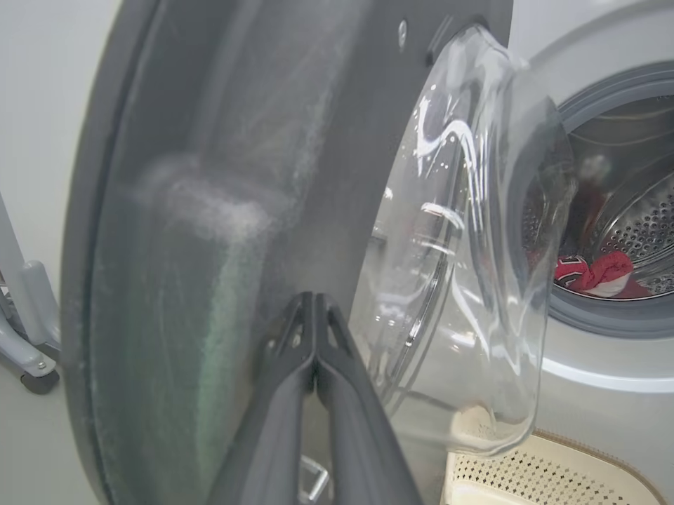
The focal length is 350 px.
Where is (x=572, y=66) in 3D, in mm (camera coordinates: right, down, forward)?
(248, -196, 358)

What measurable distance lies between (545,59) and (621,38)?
68 millimetres

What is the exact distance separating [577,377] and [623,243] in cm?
19.3

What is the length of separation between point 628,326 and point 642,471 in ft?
0.78

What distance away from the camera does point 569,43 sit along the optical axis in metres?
0.35

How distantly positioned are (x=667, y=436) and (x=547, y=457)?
0.15m

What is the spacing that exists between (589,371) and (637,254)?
170 mm

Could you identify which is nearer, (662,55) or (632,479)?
(662,55)

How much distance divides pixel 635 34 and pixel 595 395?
0.44 m

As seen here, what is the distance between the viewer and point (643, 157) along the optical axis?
0.40m

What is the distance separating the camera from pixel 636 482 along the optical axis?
0.45 metres

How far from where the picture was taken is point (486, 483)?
20.71 inches

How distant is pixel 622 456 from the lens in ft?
1.62

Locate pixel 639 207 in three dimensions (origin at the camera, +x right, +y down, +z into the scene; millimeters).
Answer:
(383, -57, 438)

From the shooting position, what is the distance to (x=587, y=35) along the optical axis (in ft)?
1.11

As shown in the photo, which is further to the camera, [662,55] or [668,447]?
[668,447]

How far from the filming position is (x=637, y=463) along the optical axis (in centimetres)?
48.7

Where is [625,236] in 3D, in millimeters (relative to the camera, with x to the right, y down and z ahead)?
(383, -22, 462)

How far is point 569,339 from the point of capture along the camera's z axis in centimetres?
48.0

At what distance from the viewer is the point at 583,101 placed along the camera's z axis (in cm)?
36.6

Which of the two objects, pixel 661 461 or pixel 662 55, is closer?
pixel 662 55
